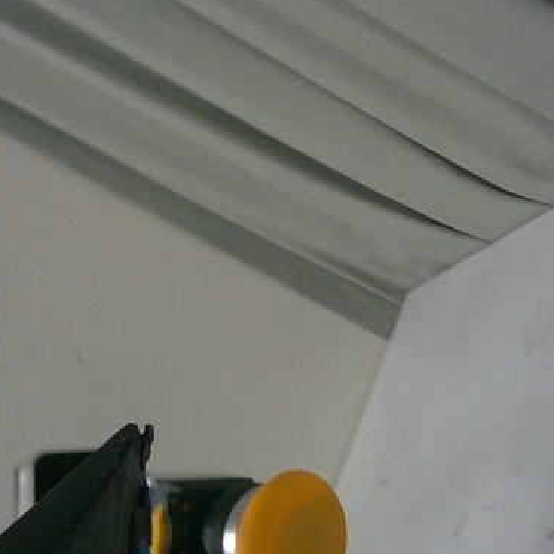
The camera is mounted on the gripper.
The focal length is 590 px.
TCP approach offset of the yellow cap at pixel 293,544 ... 1.9 cm
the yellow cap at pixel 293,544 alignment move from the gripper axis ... Left: 1.4 cm / down: 5.6 cm
